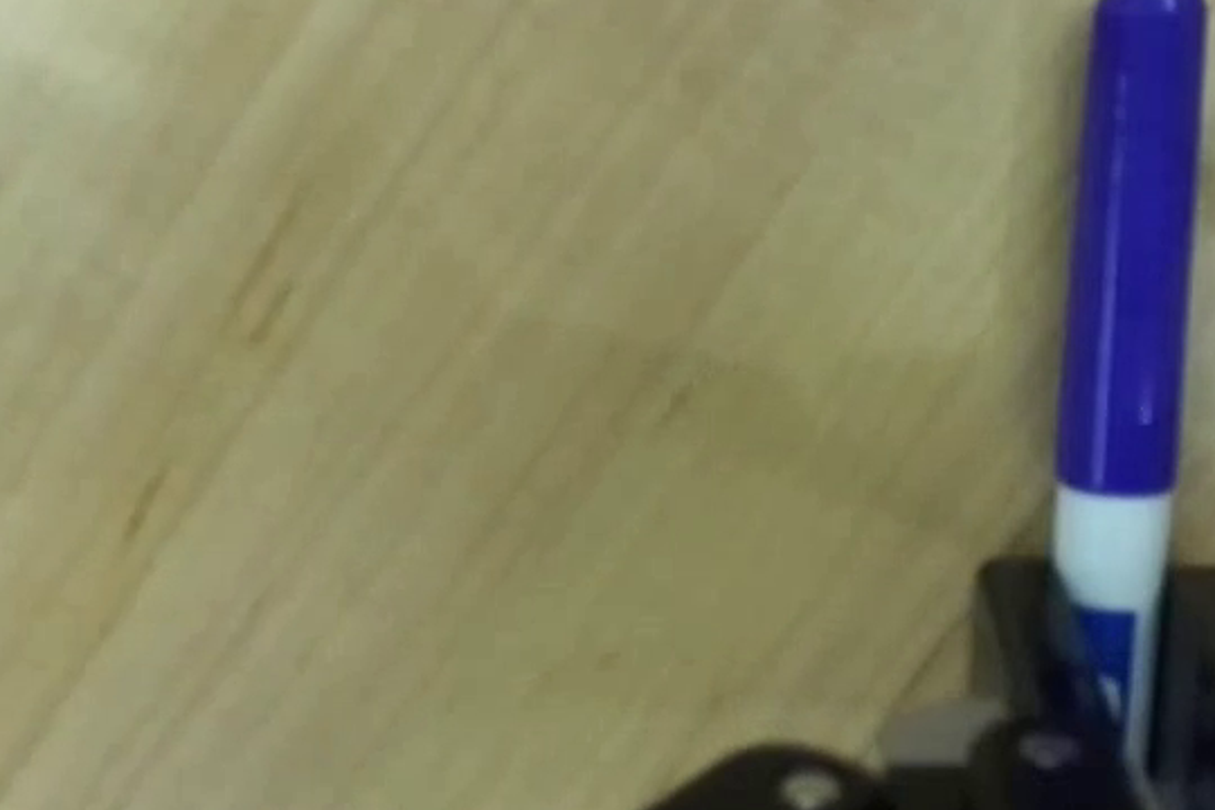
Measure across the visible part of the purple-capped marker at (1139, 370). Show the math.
Real size: about 1.1 cm
Edges: (1060, 365), (1183, 374)
Apparent size = sqrt((1183 - 1060)^2 + (374 - 365)^2) = 123 px
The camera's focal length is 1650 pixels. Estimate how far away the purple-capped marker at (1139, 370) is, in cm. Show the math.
Depth = focal length * real size / apparent size = 1650 * 1.1 / 123 = 14.8 cm
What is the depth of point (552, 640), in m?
0.164
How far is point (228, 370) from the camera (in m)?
0.153
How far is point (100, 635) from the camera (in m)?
0.158
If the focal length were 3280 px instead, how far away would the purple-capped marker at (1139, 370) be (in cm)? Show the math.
Depth = focal length * real size / apparent size = 3280 * 1.1 / 123 = 29.3 cm
